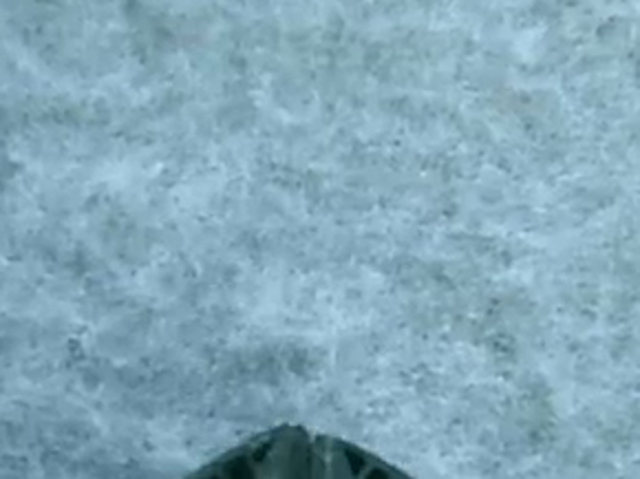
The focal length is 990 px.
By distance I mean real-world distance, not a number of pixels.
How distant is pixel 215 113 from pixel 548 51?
52 millimetres

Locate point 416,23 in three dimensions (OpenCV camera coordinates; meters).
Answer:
(0.015, -0.034, 0.155)

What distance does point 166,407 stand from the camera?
14.0 centimetres

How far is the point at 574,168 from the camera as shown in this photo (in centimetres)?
14.9

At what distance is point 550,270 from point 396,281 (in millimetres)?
23

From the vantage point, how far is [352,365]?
0.142 meters

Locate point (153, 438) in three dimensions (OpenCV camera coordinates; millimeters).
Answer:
(-23, 28, 139)

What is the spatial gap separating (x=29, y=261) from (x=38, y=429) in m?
0.024

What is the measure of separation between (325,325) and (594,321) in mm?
39

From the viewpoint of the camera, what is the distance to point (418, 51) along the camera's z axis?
154 millimetres

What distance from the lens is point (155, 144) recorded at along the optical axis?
5.90 inches

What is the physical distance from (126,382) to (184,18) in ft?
0.184

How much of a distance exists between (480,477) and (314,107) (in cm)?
6.0

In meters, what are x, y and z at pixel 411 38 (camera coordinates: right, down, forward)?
(0.014, -0.031, 0.154)

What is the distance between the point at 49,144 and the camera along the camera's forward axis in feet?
0.492

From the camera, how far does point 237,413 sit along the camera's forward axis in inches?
5.50

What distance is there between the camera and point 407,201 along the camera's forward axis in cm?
14.8

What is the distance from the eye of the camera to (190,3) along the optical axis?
6.14 inches
